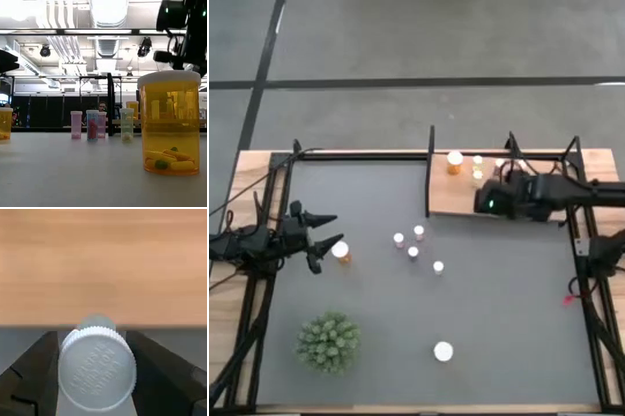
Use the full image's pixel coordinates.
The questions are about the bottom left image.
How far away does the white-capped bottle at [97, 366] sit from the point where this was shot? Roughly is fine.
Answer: Roughly 4 inches.
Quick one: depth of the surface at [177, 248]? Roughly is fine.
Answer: Around 7 inches.
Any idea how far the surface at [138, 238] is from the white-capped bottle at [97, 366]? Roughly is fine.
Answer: They're about 4 inches apart.
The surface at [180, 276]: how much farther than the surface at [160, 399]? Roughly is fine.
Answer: It's 4 inches deeper.
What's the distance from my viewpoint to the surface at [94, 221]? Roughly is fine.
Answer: Its depth is about 7 inches.
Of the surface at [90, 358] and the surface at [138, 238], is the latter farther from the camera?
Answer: yes
